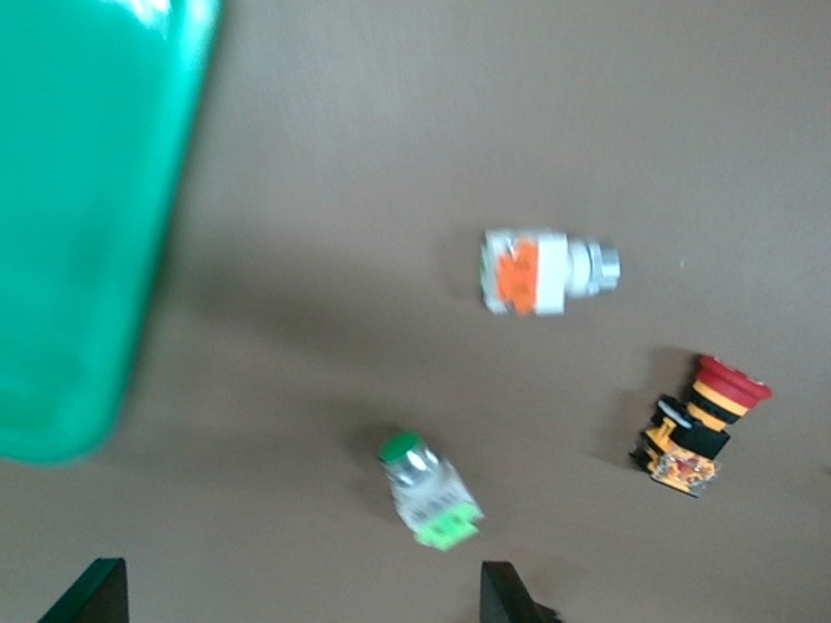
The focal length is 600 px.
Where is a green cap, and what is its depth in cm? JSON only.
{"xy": [394, 449], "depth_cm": 33.0}
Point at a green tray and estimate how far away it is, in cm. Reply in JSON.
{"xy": [22, 102], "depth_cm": 27.1}
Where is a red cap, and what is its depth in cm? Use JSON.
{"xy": [724, 379], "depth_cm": 32.3}
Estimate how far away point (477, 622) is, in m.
0.39
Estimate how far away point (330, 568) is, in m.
0.36
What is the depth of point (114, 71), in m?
0.27
